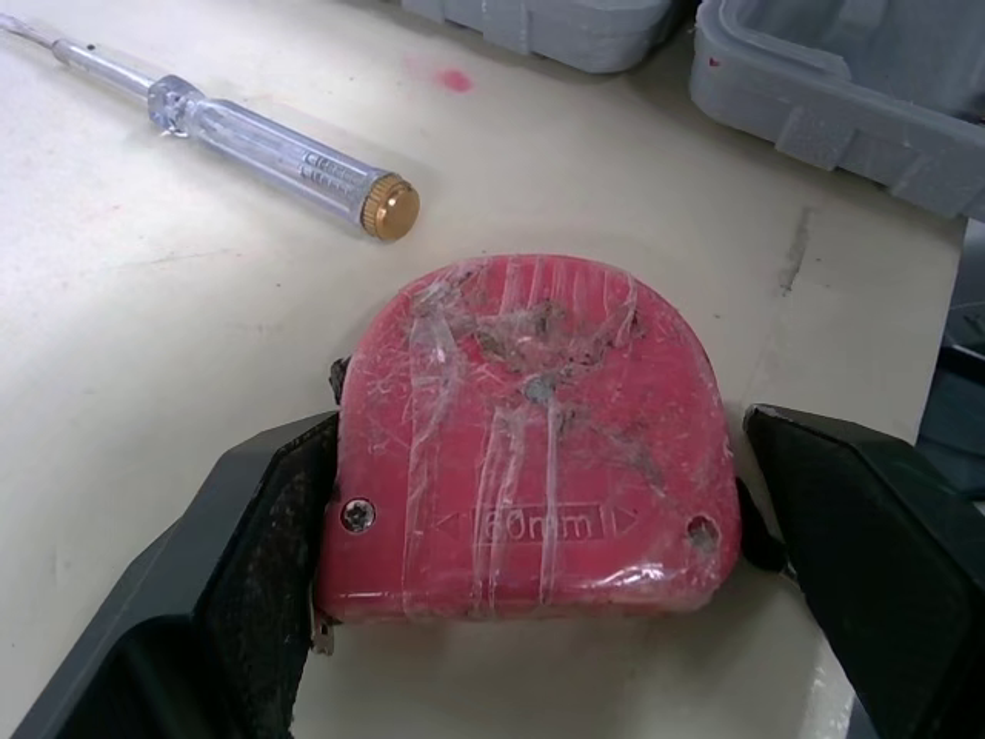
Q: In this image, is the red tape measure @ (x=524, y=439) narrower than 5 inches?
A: Yes
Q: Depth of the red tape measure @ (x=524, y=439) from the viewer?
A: 8.1 centimetres
